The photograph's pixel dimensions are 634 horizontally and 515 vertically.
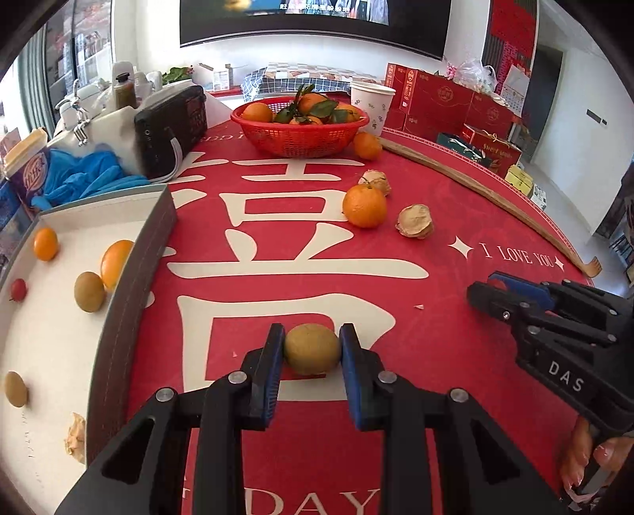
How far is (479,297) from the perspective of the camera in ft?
0.432

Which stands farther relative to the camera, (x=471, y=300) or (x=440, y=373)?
(x=471, y=300)

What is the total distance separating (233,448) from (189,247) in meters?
0.154

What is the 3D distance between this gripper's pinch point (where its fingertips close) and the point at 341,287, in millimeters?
39

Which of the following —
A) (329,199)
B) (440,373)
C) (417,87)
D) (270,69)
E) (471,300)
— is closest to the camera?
(440,373)

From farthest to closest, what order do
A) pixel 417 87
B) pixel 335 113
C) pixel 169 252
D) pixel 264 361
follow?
pixel 417 87
pixel 335 113
pixel 169 252
pixel 264 361

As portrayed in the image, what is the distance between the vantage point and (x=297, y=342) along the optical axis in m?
0.104

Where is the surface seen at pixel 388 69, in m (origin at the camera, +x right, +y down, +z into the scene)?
(0.471, -1.225, 1.050)

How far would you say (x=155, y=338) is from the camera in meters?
0.121

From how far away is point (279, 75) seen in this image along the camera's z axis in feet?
3.509

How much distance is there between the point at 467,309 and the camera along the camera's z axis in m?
0.146

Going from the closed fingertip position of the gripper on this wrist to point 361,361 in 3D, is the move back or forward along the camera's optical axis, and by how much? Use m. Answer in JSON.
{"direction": "back", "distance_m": 0.044}

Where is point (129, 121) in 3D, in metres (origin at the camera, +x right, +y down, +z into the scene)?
(-0.195, -0.161, 0.169)

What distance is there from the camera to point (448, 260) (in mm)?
174

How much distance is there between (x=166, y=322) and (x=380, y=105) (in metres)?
0.374

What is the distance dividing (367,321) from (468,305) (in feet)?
0.266

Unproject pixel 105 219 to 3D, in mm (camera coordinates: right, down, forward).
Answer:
(-190, -48, 162)

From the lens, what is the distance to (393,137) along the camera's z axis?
13.65 inches

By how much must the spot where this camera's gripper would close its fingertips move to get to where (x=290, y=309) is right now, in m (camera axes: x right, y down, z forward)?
(-0.012, -0.012, 0.010)

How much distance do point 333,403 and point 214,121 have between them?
443 millimetres

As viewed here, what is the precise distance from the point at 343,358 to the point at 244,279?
0.083 metres

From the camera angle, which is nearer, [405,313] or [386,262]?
[405,313]

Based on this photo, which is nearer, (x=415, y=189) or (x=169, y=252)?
(x=169, y=252)

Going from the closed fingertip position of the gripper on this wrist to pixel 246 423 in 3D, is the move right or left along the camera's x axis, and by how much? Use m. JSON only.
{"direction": "left", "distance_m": 0.020}

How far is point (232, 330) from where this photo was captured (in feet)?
0.425

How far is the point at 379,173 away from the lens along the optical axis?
0.683 ft

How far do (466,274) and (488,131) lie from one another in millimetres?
1610
